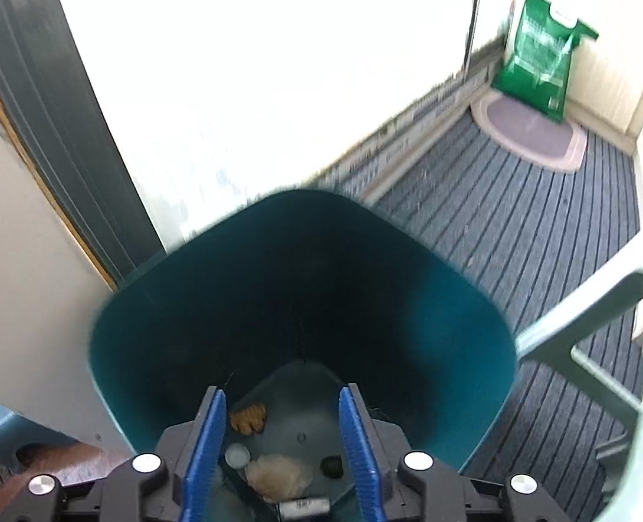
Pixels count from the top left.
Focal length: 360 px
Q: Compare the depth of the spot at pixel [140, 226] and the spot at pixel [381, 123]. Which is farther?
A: spot at pixel [381, 123]
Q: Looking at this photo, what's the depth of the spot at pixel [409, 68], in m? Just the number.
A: 0.571
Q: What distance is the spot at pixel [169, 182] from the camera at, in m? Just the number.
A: 0.299
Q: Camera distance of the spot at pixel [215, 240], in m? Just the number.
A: 0.258
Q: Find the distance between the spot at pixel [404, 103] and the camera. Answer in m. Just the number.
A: 0.632
